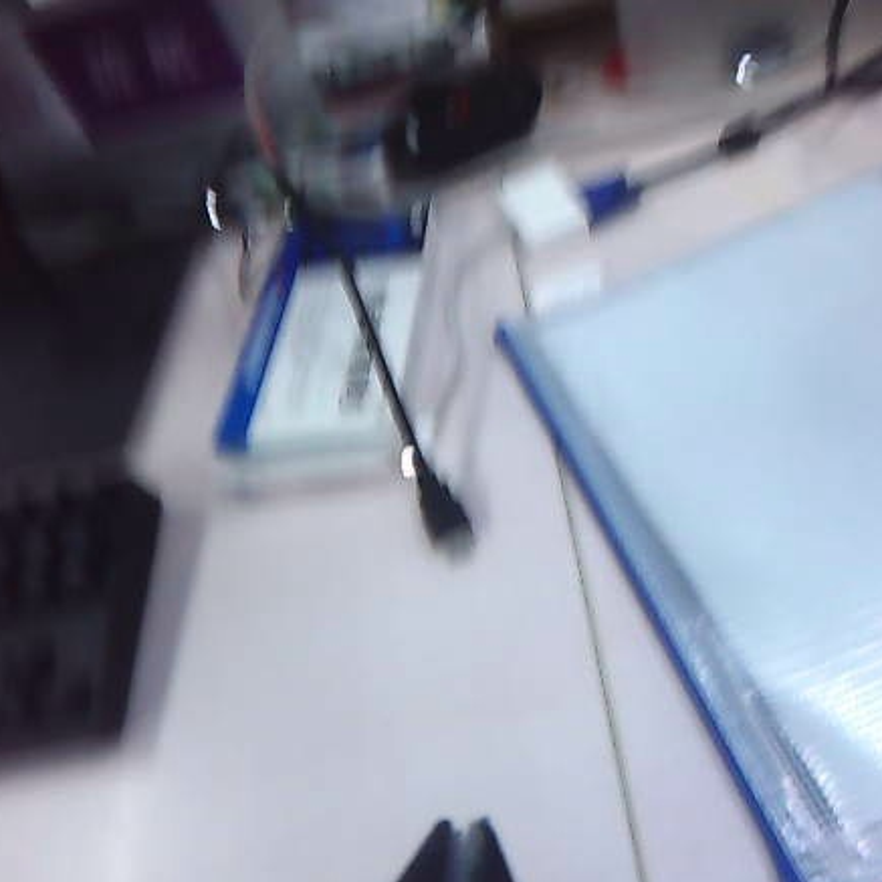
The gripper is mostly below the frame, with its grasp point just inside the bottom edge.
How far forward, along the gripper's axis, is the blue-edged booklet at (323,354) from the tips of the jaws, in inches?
15.4
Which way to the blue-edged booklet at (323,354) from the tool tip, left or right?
left
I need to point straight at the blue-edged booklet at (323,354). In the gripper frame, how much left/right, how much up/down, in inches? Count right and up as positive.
-4.5, -3.7
